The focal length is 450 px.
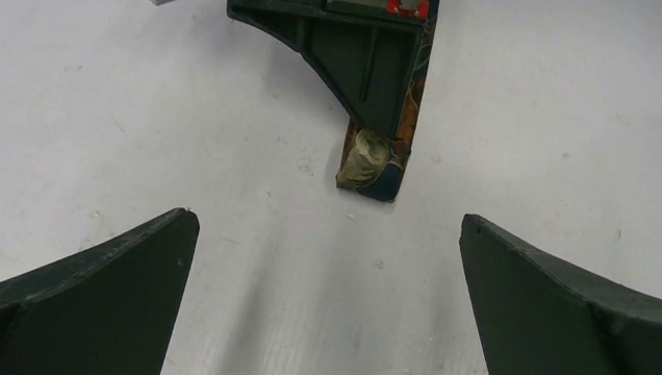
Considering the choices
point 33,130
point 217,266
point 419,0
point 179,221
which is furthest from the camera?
point 33,130

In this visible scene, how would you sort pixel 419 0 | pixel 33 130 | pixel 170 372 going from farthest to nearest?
pixel 33 130 → pixel 170 372 → pixel 419 0

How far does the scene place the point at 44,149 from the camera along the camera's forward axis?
0.928 ft

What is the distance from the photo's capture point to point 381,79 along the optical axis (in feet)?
0.794

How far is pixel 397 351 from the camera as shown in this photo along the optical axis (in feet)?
0.790

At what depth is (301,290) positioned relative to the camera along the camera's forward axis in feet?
0.827

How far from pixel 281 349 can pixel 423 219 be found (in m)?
0.109

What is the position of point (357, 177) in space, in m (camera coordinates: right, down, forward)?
(0.016, -0.006, 0.261)

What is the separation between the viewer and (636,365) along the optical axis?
0.059 meters

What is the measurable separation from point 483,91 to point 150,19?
0.246 m

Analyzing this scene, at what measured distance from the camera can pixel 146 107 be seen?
0.974 ft

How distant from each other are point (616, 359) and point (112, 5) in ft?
1.221

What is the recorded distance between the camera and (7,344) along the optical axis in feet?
0.228

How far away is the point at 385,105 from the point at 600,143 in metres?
0.159

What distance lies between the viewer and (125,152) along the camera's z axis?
0.283m

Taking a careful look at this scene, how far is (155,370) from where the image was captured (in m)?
0.123

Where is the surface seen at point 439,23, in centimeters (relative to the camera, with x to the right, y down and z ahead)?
(8.2, -12.4, 33.4)

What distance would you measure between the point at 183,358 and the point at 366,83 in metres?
0.173

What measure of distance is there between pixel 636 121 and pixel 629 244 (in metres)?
0.093

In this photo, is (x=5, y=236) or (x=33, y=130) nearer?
(x=5, y=236)

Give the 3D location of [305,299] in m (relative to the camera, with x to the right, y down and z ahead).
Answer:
(-0.014, 0.061, 0.250)

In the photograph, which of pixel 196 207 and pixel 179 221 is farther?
pixel 196 207

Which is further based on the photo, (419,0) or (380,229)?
(380,229)
